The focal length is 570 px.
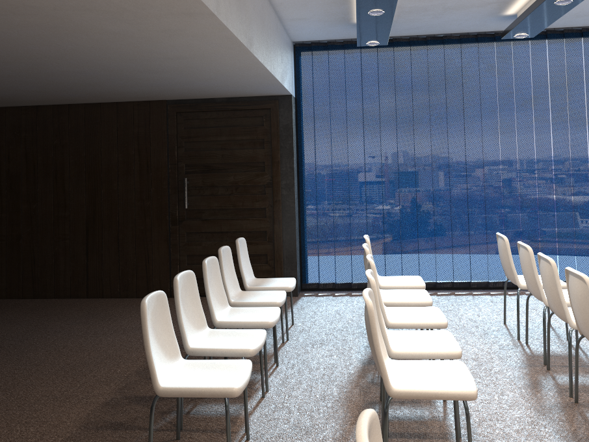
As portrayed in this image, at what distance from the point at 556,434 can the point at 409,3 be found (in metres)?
3.88

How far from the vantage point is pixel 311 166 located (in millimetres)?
7152

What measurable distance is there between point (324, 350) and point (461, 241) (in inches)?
109

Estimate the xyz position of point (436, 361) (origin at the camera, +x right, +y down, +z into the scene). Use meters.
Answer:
(0.79, 0.77, 3.28)

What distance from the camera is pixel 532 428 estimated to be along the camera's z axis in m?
3.53

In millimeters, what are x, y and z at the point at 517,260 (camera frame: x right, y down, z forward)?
(2686, 472, 6982)

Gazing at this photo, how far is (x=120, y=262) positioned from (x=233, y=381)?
15.0 ft

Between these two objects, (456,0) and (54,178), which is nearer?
(456,0)

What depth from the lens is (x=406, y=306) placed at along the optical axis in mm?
4684

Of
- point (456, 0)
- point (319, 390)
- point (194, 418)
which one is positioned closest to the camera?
point (194, 418)

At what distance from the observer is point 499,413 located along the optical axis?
3.75 metres

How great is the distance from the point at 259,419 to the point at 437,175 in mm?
4157

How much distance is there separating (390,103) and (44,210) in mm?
4587

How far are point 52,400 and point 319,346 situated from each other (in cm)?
215

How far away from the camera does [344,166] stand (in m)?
7.11

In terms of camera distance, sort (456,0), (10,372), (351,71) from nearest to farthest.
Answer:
1. (10,372)
2. (456,0)
3. (351,71)

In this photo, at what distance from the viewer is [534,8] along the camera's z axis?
491 cm

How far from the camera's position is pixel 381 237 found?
23.4 ft

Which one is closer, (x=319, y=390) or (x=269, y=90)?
(x=319, y=390)

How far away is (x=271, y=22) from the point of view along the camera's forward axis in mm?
5259

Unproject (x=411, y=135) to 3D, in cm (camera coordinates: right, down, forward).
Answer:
(145, -106, 697)

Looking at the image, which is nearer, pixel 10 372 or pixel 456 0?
pixel 10 372

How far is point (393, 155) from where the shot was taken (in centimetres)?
702
